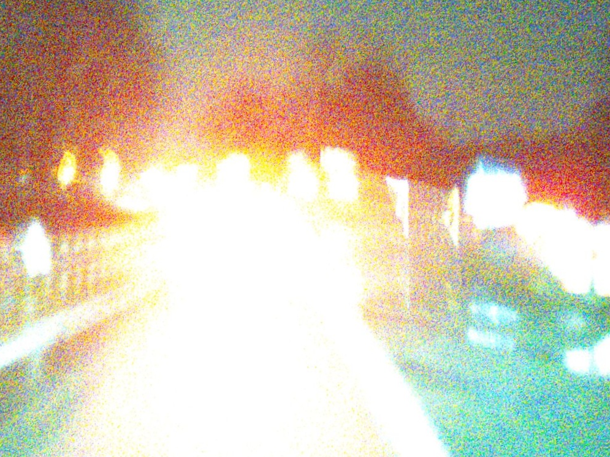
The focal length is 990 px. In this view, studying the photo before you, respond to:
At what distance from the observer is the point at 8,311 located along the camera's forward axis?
14.8 meters

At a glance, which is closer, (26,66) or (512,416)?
(512,416)

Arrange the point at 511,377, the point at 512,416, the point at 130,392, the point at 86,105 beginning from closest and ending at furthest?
the point at 512,416 < the point at 130,392 < the point at 511,377 < the point at 86,105

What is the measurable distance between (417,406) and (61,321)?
7.67 meters

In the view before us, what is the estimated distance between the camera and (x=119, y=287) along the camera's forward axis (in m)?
20.3

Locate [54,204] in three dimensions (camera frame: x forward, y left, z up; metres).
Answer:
(39.79, 10.08, 0.90)

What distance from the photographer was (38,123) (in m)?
30.0

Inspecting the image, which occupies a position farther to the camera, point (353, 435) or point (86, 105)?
point (86, 105)

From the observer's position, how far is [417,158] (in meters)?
33.0

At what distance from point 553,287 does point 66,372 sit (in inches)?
538

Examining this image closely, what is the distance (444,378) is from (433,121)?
24253mm

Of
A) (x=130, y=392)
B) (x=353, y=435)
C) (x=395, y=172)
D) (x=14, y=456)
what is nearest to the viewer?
(x=14, y=456)

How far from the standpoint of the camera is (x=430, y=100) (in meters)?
32.8

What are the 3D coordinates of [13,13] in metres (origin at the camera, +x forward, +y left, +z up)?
(30.24, 8.97, 6.29)

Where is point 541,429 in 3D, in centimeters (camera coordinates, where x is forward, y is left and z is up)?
(726, -173, -139)

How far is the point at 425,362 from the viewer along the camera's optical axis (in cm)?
1019

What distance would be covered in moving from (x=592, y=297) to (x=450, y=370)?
31.0 feet

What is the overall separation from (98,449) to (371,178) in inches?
2228

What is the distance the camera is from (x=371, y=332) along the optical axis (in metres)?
12.3

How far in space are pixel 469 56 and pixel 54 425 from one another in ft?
89.0

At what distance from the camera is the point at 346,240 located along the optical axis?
62.6 m

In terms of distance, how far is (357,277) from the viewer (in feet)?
206

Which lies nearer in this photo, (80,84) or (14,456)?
(14,456)
